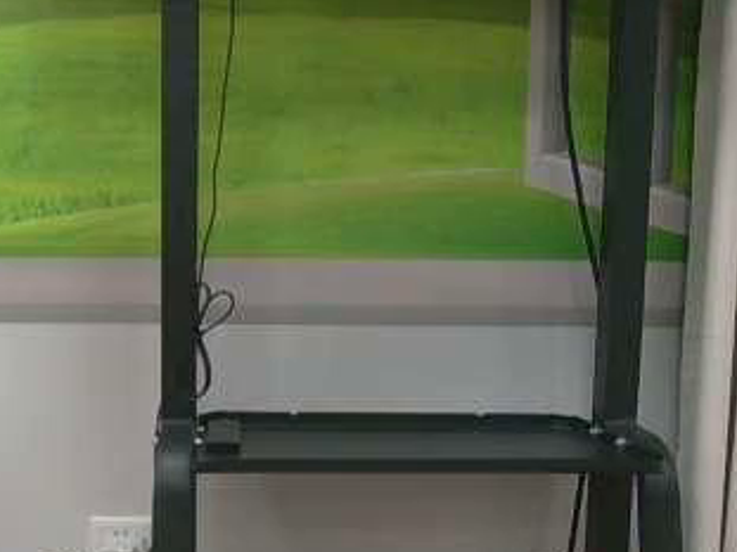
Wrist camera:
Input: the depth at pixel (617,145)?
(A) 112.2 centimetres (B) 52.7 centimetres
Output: A
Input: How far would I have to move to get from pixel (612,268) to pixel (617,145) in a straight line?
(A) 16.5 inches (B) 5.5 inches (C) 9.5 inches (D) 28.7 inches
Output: B
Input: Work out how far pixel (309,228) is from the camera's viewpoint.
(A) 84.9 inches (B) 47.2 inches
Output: B
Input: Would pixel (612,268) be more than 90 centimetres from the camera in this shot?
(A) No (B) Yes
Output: B
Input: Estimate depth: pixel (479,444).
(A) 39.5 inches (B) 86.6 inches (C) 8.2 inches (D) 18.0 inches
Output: A
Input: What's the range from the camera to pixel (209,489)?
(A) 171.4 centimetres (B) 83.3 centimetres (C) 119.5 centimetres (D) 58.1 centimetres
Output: C
